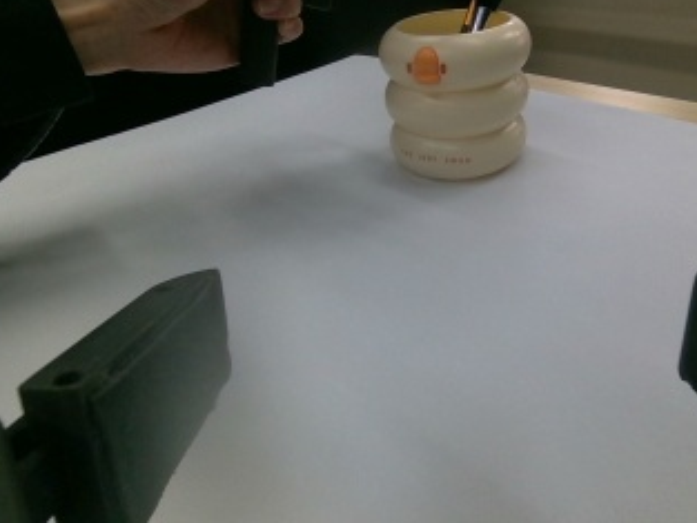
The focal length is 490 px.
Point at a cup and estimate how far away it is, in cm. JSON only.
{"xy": [455, 90], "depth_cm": 30.3}
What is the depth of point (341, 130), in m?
0.45
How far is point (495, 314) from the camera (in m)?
0.23
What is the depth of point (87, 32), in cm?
25.8
